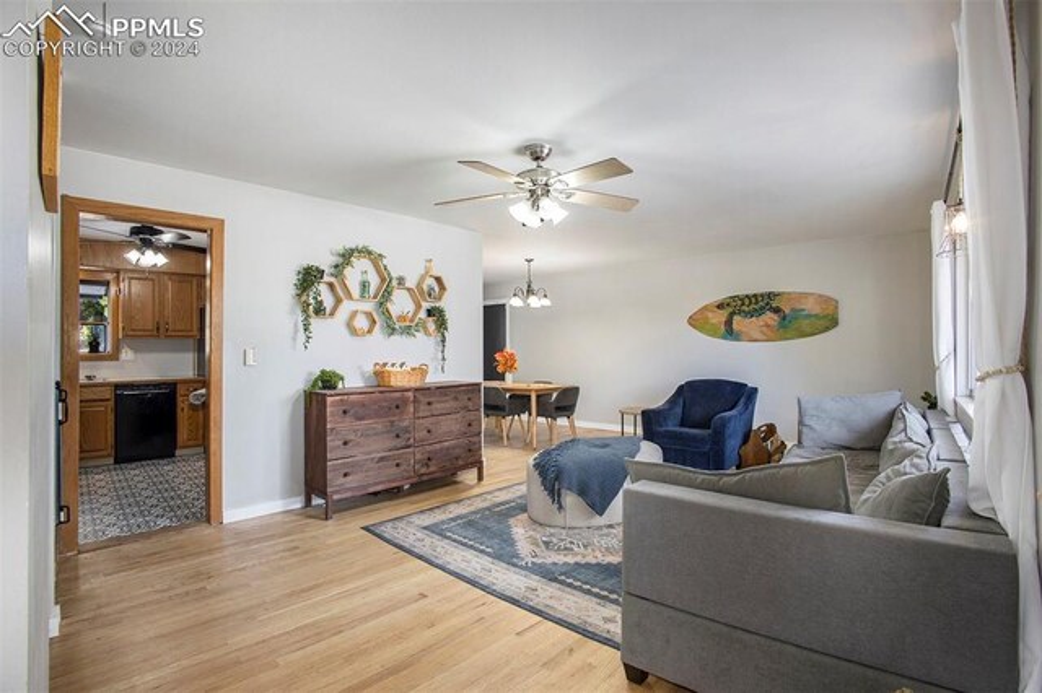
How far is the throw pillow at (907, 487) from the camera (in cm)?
161.9
